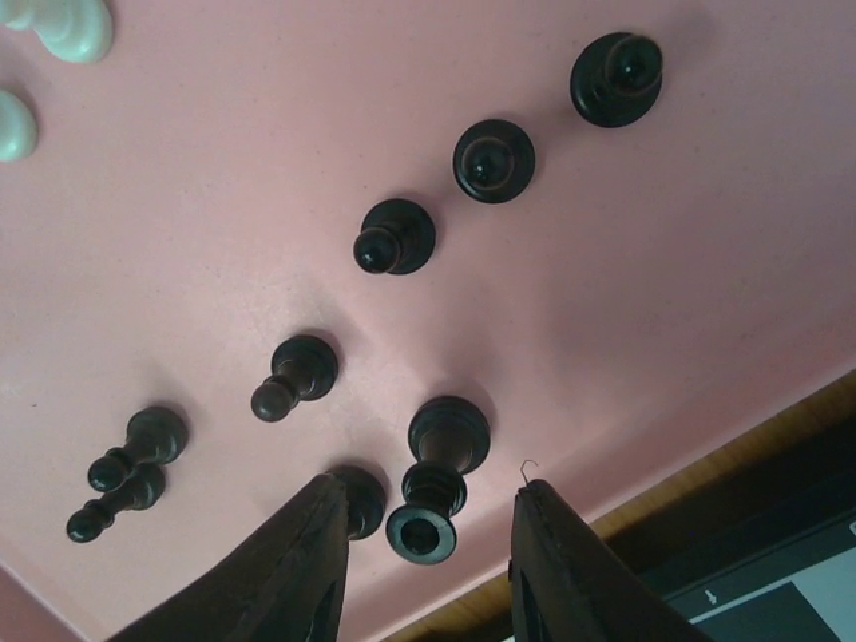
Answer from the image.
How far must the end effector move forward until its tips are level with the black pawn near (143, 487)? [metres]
The black pawn near (143, 487) is 0.033 metres ahead.
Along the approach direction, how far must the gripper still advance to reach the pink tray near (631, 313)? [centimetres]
It's 2.7 centimetres.
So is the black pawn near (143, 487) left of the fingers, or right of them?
Left, no doubt.
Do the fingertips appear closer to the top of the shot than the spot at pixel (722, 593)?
Yes.
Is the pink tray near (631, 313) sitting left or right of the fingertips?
The answer is right.
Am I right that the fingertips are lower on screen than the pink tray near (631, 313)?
Yes.
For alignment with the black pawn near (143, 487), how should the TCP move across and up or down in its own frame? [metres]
Move the gripper 0.078 metres left and 0.029 metres down.
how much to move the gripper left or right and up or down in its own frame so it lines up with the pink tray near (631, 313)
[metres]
In the end effector's frame, pointing the fingers straight at the pink tray near (631, 313) calls for a shift of 0.040 metres right and 0.026 metres up.
